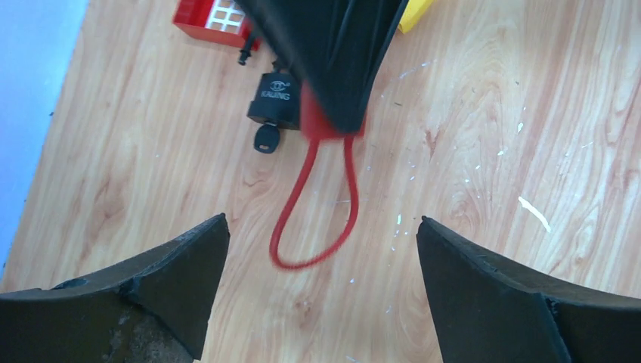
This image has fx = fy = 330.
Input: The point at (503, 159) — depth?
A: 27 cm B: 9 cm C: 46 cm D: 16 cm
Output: A: 27 cm
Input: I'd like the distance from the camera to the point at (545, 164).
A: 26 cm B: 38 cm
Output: A: 26 cm
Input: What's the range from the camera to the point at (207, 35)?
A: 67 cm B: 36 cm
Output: B: 36 cm
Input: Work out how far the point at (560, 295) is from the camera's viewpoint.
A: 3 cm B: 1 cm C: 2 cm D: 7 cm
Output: D: 7 cm
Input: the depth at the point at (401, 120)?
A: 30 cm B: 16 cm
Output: A: 30 cm
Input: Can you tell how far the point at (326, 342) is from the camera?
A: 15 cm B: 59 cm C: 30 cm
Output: C: 30 cm
